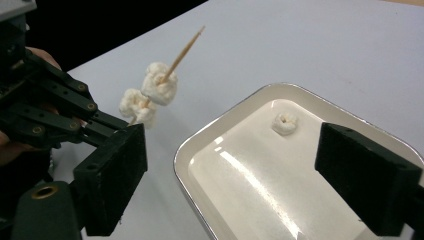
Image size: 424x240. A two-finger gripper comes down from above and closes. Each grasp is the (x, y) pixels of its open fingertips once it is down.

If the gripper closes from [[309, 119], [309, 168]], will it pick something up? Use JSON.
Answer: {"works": false, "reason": "misses"}

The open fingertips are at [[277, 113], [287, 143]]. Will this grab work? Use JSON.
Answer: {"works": true}

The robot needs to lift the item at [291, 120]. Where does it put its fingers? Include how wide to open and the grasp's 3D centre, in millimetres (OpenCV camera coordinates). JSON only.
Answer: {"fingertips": [[279, 112], [291, 144]], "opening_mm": 41, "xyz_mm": [71, 7, 209]}

